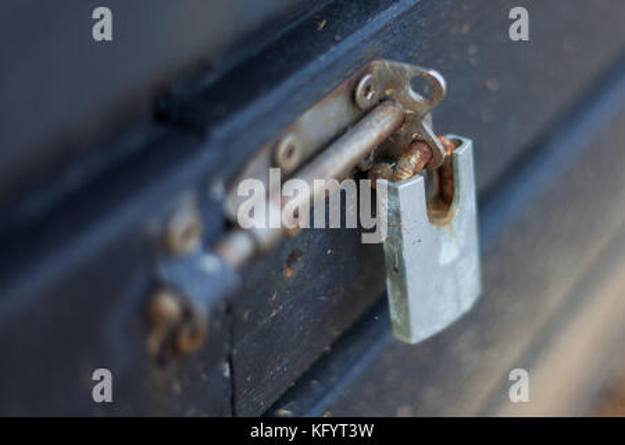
- How far does the camera sit from the rusty metal @ (347, 149)? Tell me briefly.
- About 39.7 centimeters.
- In terms of distance from the camera, does the spot at (142, 38) exceed the padlock? True or false?
- false
- Need the farther of the spot at (228, 363) and the spot at (117, 225) from the camera. Answer in a sentence.
- It's the spot at (228, 363).
